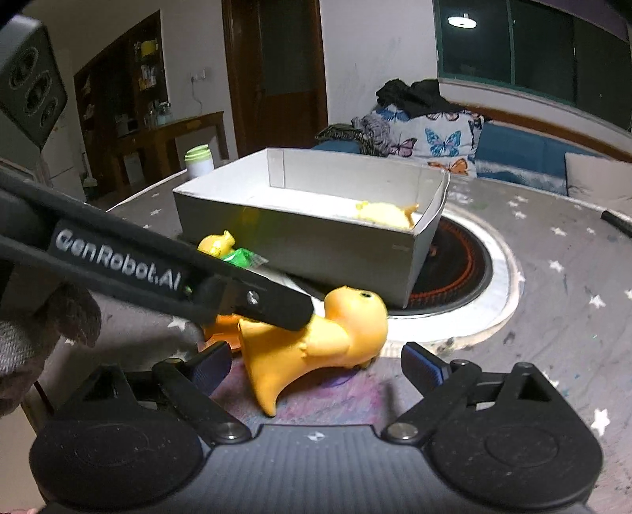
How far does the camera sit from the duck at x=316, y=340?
15.2 centimeters
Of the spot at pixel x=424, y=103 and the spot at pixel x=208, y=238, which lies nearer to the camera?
the spot at pixel x=208, y=238
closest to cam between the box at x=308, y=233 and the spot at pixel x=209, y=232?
the box at x=308, y=233
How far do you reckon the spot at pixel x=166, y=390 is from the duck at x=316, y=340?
9.1 centimeters
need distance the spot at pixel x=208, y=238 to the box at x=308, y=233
10.5 centimeters
